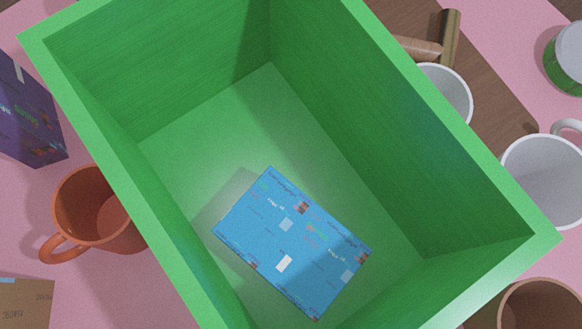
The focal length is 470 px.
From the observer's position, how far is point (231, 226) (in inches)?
16.82

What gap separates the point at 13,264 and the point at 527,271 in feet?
1.730

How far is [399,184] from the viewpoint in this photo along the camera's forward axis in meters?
0.419

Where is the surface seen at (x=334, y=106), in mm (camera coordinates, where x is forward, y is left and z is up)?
(445, -41, 55)

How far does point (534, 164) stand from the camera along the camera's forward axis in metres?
0.459

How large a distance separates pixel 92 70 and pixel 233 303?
211 millimetres

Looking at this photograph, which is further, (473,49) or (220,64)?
(473,49)

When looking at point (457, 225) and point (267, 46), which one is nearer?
point (457, 225)

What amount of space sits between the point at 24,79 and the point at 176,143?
157 millimetres

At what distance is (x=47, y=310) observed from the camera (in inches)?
17.87

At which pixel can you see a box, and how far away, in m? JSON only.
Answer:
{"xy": [292, 242], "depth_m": 0.425}

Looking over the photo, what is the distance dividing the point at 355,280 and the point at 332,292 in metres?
0.069

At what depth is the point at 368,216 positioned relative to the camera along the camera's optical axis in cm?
49.6

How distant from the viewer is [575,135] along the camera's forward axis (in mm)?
532

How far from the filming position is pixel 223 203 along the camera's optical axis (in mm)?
494

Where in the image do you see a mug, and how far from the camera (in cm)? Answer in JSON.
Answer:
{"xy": [89, 218], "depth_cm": 46.5}

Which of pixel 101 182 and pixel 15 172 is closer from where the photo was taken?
pixel 101 182

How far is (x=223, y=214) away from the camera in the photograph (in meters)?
0.491

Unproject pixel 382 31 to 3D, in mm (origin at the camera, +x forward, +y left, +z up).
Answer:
(309, -60, 87)
